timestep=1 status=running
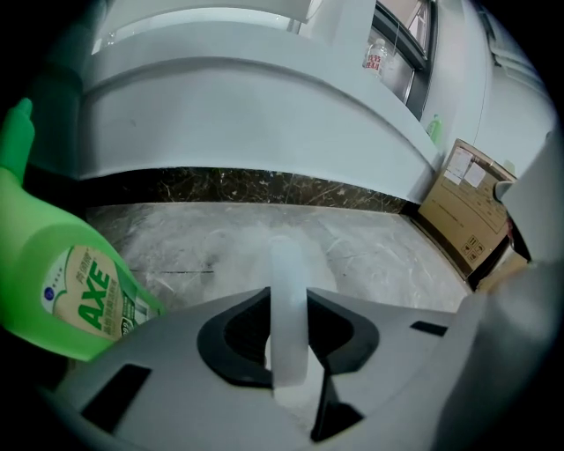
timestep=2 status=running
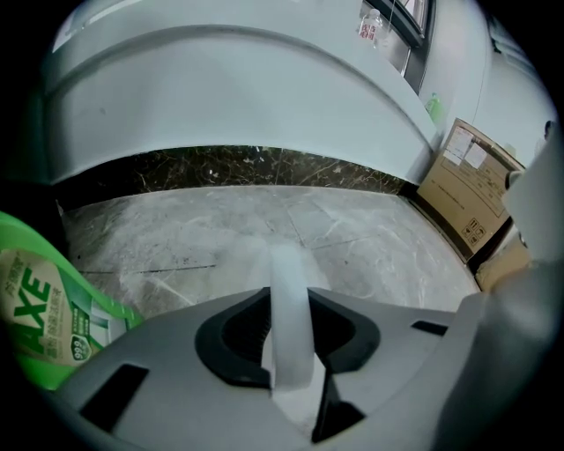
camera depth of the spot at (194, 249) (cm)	17
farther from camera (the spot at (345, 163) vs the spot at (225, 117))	spot at (345, 163)
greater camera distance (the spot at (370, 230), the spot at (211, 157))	spot at (370, 230)
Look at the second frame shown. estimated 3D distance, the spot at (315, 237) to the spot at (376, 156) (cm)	40
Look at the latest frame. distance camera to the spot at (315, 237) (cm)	24
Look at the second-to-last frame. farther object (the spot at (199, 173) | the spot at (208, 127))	spot at (199, 173)
